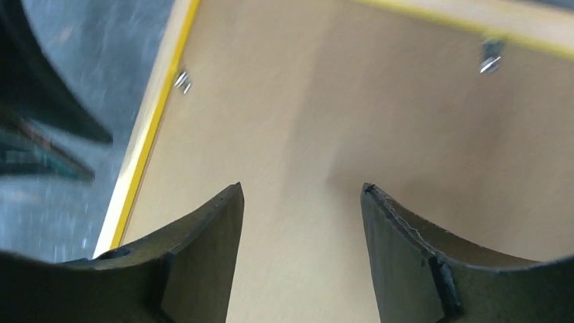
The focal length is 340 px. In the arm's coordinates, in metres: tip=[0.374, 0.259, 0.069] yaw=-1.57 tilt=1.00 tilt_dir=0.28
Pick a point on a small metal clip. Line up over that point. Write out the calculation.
Small metal clip: pixel (492, 46)
Where the gripper would land: (341, 185)
Error right in the picture ≈ 0.082 m
Error up in the picture ≈ 0.070 m
Picture right, in the arm's axes = (cos(yaw), sin(yaw)) = (cos(-1.57), sin(-1.57)) = (0.001, -1.000)
Picture up, in the arm's axes = (-sin(yaw), cos(yaw)) = (1.000, 0.001)
Move = error right × picture right + error up × picture up = 0.082 × (0.001, -1.000) + 0.070 × (1.000, 0.001) = (0.070, -0.082) m
Target = tip + move = (0.374, 0.259) + (0.070, -0.082) = (0.444, 0.177) m
Length of the move = √(0.070² + (-0.082)²) = 0.108 m
Lined up before moving (within 0.02 m)? 0.108 ≥ 0.02, so no
